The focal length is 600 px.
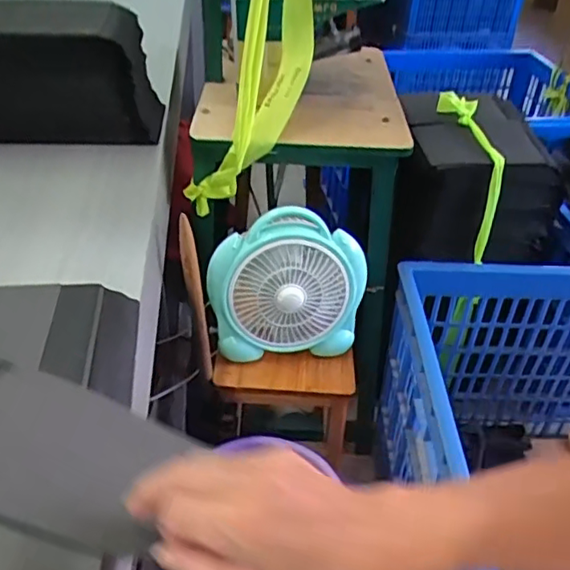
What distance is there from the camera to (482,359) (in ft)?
3.942

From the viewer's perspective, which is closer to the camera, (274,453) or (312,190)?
(274,453)

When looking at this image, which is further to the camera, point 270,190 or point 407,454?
point 270,190

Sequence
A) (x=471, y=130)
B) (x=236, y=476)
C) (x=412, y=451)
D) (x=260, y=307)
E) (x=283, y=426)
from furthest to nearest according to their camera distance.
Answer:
(x=283, y=426)
(x=471, y=130)
(x=412, y=451)
(x=260, y=307)
(x=236, y=476)

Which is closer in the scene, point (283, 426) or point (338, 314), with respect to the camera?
point (338, 314)

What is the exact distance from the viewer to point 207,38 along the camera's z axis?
1077 millimetres

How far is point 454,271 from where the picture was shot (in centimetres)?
107.1

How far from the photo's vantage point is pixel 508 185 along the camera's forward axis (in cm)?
107.3

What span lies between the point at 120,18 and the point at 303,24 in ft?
0.882

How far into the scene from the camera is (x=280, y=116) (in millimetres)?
868

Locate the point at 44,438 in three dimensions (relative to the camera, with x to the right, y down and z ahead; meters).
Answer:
(-0.190, 0.122, 0.476)

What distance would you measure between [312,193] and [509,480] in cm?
153.7

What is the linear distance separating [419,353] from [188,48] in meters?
0.777

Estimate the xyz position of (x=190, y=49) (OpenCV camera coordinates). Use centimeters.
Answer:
(-19.3, -48.2, 123.1)

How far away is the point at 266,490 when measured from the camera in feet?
1.012

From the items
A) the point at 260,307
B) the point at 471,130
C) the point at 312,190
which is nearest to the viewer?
the point at 260,307

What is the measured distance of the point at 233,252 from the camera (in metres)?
0.878

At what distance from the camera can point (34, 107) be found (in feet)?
2.614

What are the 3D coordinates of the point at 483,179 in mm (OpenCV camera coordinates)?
(361, -192, 1092)

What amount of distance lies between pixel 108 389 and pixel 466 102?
91.8 cm

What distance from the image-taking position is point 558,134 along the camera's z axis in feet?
5.278

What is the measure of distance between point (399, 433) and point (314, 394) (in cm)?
25.4

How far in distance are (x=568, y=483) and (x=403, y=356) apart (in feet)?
2.255
